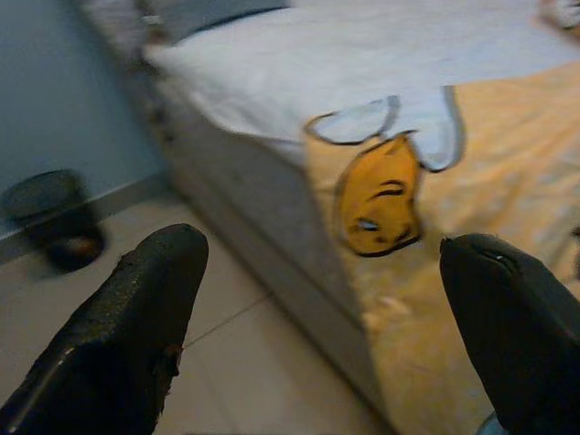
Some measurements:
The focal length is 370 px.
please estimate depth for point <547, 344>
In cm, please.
6.3 centimetres.
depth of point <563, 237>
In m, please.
0.305 metres.
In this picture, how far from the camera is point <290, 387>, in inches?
33.3 inches.
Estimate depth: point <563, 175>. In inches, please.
12.4 inches.
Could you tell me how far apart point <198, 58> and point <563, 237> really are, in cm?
81.8 centimetres.
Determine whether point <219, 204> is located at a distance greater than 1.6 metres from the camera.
Nope.
